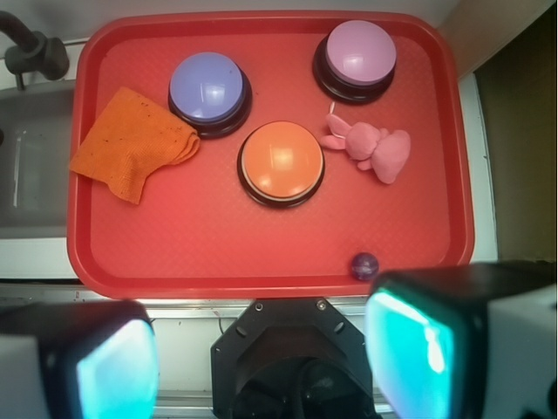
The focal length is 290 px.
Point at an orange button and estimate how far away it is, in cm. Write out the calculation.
Position in the image: (281, 161)
Edge pixels: (237, 164), (324, 164)
Size in the image = 324 − 237 = 87 px
Real size ≈ 8.2 cm
Depth = focal length × real size / size in the image = 290 × 8.2 / 87 = 27.3 cm
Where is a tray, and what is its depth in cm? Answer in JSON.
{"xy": [218, 252], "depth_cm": 29.1}
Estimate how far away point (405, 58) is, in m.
0.31
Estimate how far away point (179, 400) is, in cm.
27.9
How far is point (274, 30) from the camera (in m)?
0.31
